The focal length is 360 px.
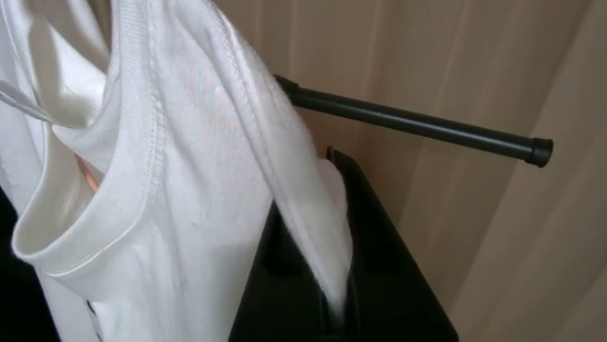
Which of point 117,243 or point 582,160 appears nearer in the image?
point 117,243

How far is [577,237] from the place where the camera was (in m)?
0.59

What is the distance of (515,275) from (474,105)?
0.35 metres

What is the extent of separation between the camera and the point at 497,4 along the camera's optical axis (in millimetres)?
474

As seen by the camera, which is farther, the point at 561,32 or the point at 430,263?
the point at 430,263

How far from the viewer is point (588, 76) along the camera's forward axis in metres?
0.48

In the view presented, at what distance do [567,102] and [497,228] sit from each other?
24.5 centimetres

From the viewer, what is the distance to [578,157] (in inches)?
20.81

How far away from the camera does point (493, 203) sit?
61.7 centimetres

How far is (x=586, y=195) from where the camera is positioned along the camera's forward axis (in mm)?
553

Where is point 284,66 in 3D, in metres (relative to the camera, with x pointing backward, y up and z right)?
(-0.626, 0.182, -0.035)

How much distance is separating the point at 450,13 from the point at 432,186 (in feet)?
0.95

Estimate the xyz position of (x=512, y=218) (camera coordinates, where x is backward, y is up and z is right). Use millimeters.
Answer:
(-618, -83, 360)

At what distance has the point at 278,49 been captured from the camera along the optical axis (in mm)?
615

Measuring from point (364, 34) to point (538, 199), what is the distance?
0.39 m

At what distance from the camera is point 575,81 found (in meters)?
0.48

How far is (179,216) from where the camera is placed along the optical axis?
136 mm

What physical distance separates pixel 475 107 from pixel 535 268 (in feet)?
1.10

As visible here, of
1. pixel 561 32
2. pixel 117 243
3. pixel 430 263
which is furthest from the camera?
pixel 430 263

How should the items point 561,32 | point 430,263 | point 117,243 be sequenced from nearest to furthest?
point 117,243
point 561,32
point 430,263

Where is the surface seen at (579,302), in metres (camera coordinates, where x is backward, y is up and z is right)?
(-0.653, -0.242, 0.505)

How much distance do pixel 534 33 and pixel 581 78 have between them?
0.286ft
